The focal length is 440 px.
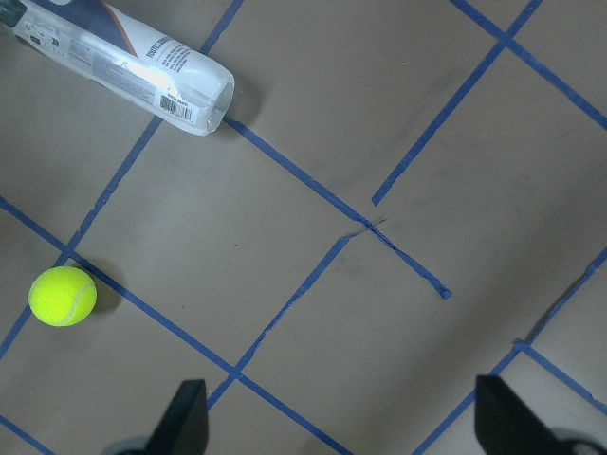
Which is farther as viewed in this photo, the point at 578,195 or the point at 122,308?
the point at 122,308

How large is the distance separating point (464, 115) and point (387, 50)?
0.347 feet

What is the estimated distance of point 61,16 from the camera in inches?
15.76

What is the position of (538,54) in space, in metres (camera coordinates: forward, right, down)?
(0.453, 0.241, -0.181)

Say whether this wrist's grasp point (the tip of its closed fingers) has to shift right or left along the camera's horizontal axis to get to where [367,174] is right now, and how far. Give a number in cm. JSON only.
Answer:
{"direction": "right", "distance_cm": 5.7}

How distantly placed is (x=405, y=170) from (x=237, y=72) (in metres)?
0.209

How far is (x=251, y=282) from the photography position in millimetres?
510

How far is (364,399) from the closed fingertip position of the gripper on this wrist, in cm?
40.1

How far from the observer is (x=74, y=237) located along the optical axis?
0.511 metres

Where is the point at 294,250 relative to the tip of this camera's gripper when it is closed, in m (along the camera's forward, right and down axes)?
(0.341, -0.024, -0.033)

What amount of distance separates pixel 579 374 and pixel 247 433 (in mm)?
402

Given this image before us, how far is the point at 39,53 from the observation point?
478mm

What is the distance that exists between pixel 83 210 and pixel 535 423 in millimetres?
506

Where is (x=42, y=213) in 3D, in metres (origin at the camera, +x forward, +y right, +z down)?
(0.507, -0.303, -0.018)

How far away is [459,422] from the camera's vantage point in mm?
528

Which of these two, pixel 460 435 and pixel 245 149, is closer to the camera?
pixel 245 149

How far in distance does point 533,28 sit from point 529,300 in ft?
0.957

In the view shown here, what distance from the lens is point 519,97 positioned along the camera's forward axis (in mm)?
461

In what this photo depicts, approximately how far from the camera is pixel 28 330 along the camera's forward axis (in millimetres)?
533

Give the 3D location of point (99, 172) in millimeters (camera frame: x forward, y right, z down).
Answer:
(496, -232, -65)

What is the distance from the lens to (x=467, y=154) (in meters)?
0.474

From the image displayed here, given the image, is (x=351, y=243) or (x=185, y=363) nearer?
(x=351, y=243)

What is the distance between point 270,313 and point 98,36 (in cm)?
33.3

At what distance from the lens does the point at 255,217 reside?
497mm

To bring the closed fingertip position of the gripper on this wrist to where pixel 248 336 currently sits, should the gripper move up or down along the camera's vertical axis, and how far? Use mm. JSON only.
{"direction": "down", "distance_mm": 69}
